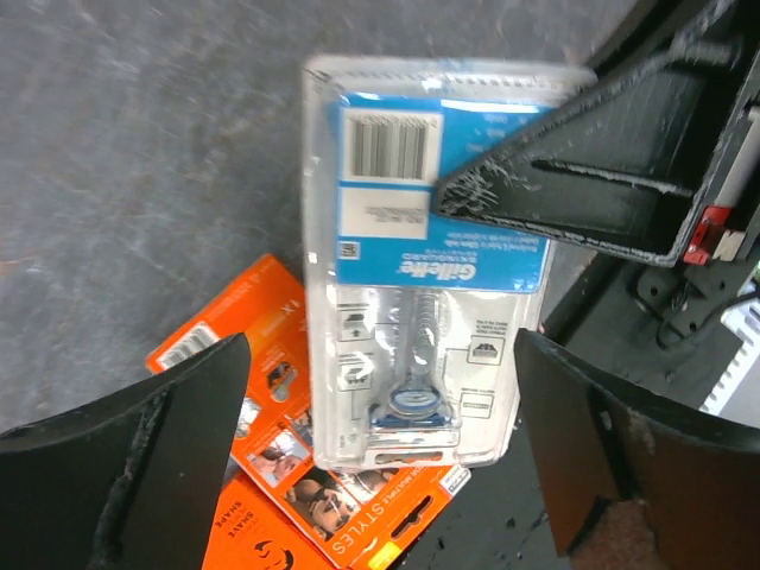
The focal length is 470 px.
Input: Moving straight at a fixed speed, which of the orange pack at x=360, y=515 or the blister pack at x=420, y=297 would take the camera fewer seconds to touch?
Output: the blister pack
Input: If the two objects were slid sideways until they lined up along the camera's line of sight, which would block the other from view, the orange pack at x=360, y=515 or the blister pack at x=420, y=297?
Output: the blister pack
